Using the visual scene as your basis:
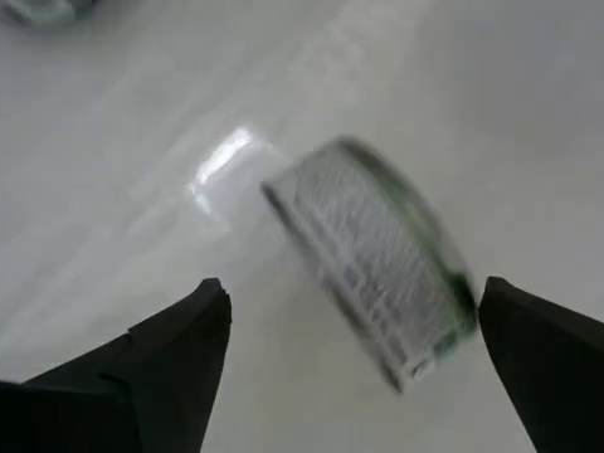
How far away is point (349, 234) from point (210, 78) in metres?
0.128

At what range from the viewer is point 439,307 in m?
0.103

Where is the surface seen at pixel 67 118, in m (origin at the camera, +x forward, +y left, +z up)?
(0.194, 0.110, 0.050)

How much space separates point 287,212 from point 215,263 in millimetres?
92

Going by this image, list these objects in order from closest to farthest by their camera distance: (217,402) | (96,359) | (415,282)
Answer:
(96,359), (415,282), (217,402)

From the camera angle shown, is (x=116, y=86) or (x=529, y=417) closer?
(x=529, y=417)

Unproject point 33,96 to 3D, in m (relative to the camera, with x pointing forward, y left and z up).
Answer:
(0.194, 0.125, 0.061)

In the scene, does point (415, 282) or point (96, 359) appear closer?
point (96, 359)

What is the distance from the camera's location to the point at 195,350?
82 millimetres

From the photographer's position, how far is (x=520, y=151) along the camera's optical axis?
19.5 cm

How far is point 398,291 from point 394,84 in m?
0.127

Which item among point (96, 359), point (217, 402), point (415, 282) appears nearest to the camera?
point (96, 359)

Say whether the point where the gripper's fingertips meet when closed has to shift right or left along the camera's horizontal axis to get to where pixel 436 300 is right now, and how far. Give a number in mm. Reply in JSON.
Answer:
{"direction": "right", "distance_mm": 20}

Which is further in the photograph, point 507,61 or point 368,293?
point 507,61

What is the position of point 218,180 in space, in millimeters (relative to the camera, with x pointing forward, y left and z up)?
(194, 39, 22)

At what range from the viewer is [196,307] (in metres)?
0.088

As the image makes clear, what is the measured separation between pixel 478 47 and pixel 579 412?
0.179 metres

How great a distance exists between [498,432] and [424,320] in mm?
133

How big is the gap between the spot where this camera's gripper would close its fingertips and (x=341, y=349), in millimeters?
91

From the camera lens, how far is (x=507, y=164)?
0.638 ft

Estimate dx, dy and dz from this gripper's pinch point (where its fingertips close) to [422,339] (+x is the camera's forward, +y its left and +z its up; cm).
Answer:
(-0.6, -1.7, -0.9)

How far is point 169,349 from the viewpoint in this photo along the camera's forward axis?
0.236 feet

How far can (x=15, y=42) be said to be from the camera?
0.639 ft

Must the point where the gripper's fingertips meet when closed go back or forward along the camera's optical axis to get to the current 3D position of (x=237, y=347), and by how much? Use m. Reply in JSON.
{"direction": "forward", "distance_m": 0.083}

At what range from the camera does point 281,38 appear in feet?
0.642

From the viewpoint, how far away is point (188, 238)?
193 millimetres

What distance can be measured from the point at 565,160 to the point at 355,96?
0.108m
